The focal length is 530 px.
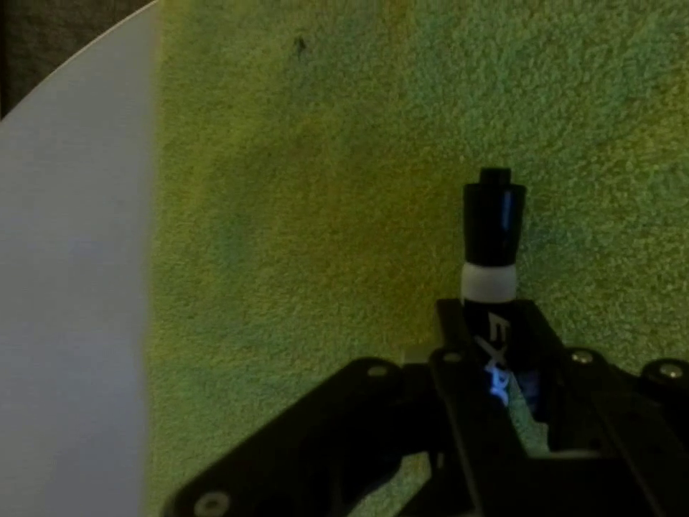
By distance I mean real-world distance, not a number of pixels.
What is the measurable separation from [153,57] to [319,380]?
0.16 m

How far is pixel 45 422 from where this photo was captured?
0.35 m

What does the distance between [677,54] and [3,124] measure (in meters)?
0.34

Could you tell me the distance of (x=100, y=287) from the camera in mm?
295

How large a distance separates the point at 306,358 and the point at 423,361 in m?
0.06

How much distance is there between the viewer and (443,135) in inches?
6.79

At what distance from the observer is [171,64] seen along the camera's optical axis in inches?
9.33

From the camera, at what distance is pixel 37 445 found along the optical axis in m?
0.36

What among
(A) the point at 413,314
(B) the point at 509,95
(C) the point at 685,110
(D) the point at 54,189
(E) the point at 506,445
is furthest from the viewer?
(D) the point at 54,189

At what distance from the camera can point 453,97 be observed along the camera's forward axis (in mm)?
169

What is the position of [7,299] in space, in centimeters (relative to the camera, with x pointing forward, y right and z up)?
(35.1, -21.0, -2.6)

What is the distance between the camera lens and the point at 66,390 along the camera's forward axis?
330 millimetres

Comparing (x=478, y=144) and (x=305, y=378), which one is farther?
(x=305, y=378)

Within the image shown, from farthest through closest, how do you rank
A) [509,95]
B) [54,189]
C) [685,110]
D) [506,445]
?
[54,189] > [509,95] > [685,110] > [506,445]

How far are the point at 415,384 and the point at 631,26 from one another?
11.4 cm

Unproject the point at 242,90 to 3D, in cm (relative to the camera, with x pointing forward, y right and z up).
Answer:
(21.5, -4.0, 6.7)

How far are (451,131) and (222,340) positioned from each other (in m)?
0.14

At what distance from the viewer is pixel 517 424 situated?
17.2cm

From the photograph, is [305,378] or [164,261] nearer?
[305,378]

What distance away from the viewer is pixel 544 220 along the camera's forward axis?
159 mm

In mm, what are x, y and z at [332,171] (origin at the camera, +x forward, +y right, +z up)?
(199, -4, 32)

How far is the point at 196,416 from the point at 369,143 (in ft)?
0.54
